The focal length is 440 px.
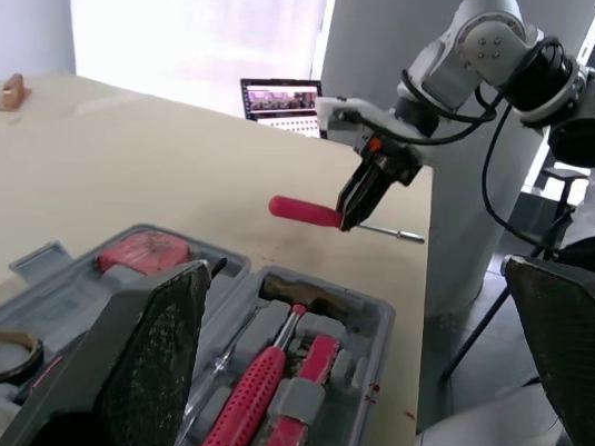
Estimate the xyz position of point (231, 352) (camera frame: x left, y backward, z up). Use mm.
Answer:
(42, -287, -85)

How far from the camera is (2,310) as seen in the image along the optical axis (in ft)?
0.932

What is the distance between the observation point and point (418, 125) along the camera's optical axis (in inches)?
15.47

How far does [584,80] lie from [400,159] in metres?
0.166

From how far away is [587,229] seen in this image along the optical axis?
0.984 m

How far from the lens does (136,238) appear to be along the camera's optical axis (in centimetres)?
37.7

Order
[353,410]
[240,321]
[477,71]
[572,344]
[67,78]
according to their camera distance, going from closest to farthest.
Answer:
[572,344], [353,410], [240,321], [477,71], [67,78]

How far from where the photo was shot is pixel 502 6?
1.075 feet

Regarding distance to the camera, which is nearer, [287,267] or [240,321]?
[240,321]

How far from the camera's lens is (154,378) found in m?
0.072

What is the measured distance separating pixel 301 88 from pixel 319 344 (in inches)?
38.95

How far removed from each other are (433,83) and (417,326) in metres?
0.208

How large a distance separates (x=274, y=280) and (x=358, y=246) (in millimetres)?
135

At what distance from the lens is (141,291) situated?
0.076 metres

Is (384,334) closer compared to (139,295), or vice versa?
(139,295)

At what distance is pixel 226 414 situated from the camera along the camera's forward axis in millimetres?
239

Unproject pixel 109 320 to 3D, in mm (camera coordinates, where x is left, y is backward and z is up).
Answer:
(29, -69, -15)

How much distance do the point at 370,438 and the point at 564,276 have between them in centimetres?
21.3

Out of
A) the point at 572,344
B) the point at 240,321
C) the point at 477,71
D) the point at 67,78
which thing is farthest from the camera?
the point at 67,78

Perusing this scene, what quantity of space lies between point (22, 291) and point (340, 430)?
227 mm

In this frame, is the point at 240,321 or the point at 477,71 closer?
the point at 240,321

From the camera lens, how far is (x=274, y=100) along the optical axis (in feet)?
3.691

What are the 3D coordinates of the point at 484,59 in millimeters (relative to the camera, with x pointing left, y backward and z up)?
(-153, -348, 133)
